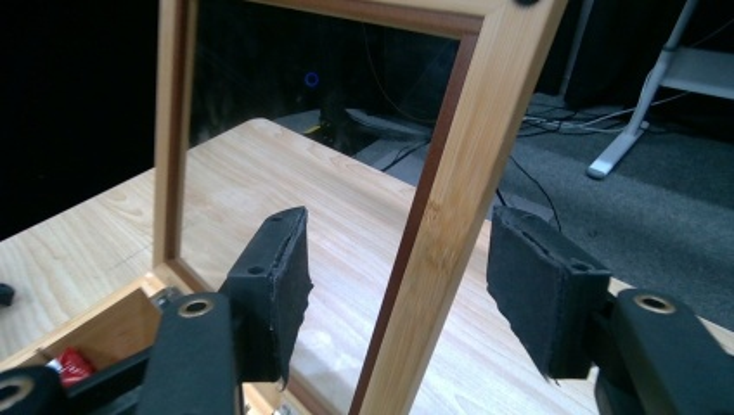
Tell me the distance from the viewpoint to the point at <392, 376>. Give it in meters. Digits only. 0.155
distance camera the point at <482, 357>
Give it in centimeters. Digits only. 30.2
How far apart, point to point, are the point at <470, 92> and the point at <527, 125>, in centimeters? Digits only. 188.5
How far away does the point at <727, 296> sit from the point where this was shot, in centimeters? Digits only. 105.9
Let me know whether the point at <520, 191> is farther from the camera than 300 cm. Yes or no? No
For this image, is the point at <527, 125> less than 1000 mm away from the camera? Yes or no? No
